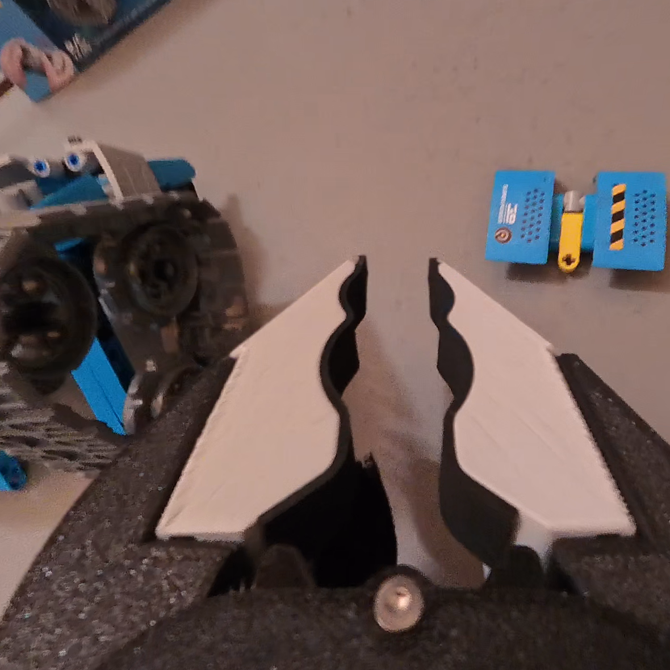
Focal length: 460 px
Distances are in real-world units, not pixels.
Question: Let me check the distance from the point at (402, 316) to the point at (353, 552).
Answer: 3.5 inches

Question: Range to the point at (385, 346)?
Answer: 7.4 inches

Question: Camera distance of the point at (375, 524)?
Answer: 6.4 inches

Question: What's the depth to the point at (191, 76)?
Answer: 12.2 inches

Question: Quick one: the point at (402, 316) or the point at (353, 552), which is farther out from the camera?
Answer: the point at (402, 316)

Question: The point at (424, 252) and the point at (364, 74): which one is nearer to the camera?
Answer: the point at (424, 252)

